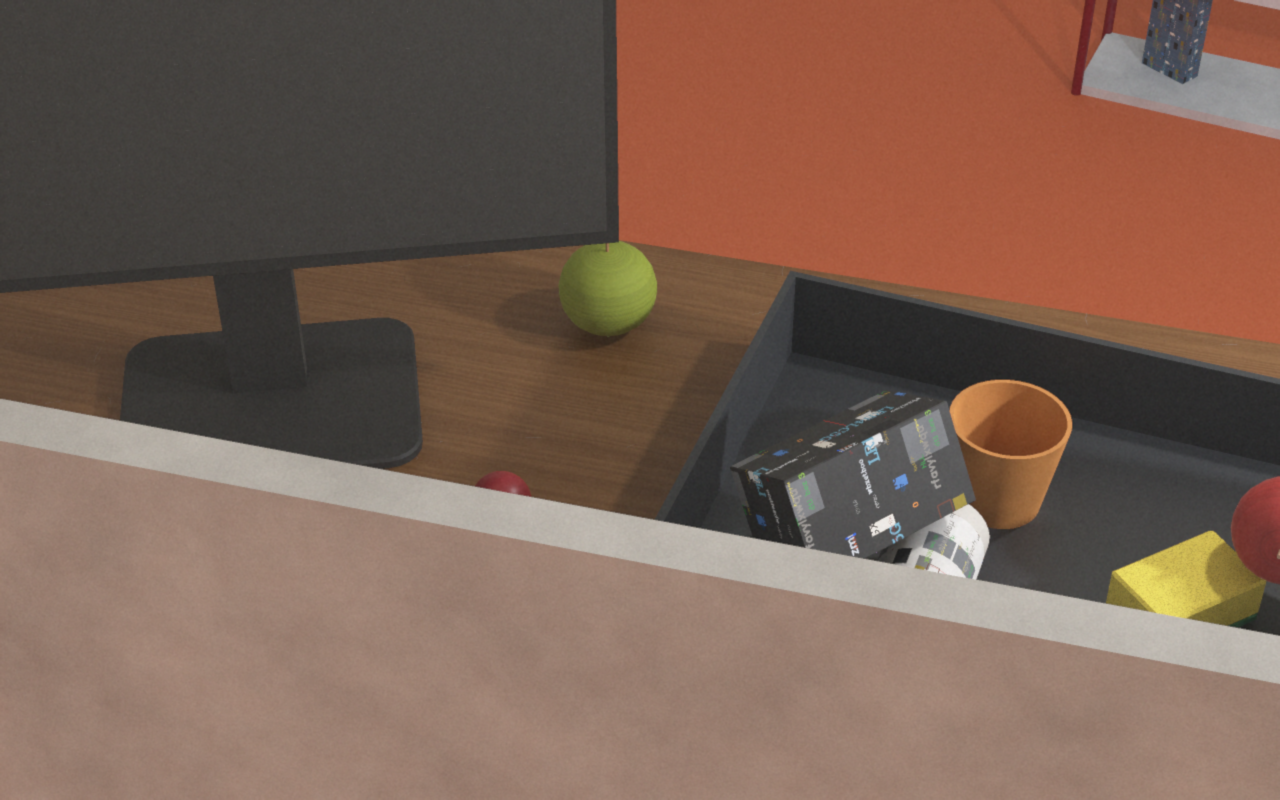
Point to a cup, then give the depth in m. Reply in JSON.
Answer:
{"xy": [1010, 432], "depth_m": 1.442}

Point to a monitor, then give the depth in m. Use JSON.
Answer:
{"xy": [295, 181], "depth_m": 1.401}

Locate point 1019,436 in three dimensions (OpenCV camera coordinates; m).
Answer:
(0.268, 0.026, 1.441)

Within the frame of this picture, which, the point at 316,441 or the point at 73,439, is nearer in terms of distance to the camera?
the point at 73,439

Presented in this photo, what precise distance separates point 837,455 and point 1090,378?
0.30 metres

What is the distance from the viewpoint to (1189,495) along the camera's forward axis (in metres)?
1.45

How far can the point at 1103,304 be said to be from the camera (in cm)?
288.7

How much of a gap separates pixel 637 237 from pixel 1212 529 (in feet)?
5.50

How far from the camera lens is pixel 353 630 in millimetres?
708

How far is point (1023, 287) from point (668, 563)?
7.687ft

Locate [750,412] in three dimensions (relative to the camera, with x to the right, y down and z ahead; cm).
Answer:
(8.0, 0.9, 148.7)

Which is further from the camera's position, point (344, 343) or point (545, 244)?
point (344, 343)

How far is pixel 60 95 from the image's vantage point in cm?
133.4

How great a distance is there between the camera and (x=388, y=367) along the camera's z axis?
5.077ft

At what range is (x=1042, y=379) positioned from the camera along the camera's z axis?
4.922ft

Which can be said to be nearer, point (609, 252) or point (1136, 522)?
point (1136, 522)

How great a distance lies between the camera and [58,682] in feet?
2.54

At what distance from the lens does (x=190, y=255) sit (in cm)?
142.8

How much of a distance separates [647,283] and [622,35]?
1.98 m
